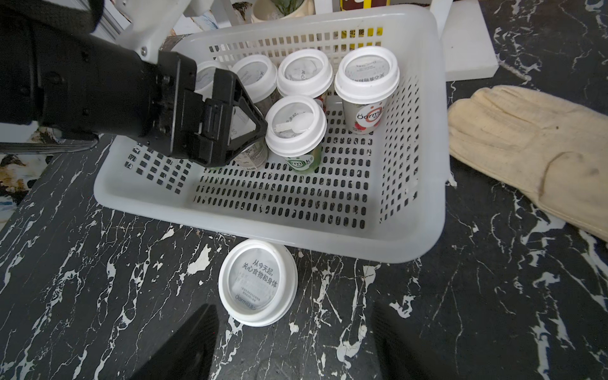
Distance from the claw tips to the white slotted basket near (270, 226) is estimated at 3.2 inches.
